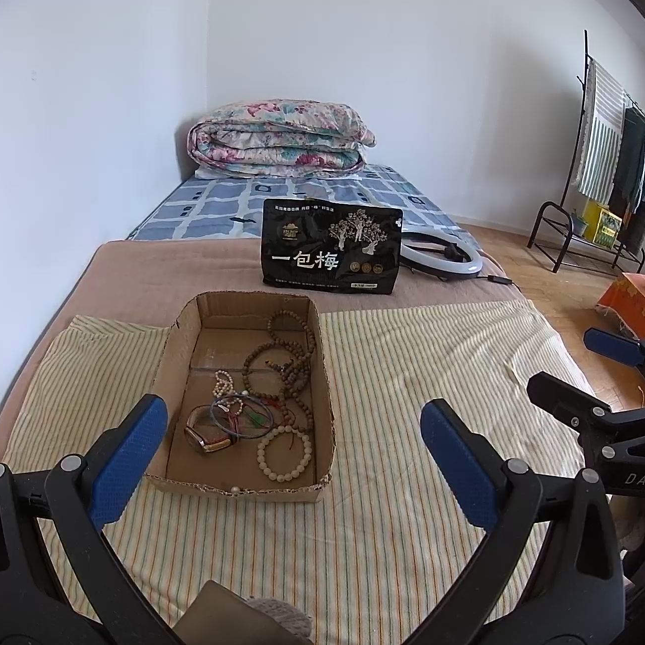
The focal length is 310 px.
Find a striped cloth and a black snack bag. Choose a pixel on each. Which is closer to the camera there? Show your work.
Striped cloth: pixel (368, 558), depth ~ 21.0 cm
Black snack bag: pixel (316, 243), depth ~ 50.1 cm
Depths: 21.0 < 50.1
Closer to the camera: striped cloth
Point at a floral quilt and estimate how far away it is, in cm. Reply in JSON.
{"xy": [283, 138], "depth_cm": 105.8}
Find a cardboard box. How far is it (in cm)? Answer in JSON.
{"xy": [216, 331], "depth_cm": 43.0}
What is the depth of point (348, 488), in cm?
26.9
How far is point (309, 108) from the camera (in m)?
0.988
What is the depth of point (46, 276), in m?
0.423
